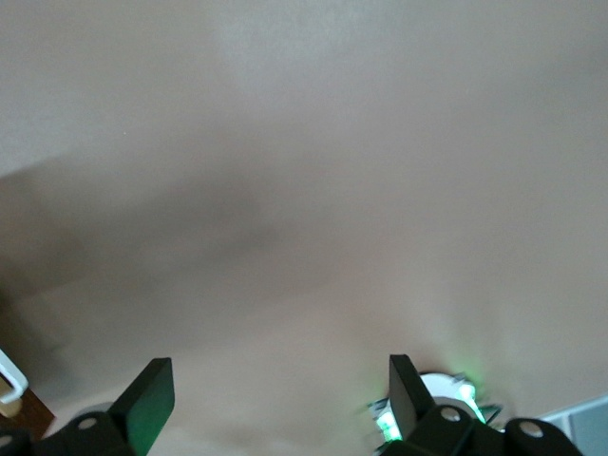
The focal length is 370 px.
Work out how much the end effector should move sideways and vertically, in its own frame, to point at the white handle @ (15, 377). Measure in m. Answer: left: 0.328 m; down: 0.144 m
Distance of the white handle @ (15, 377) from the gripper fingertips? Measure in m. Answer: 0.438 m
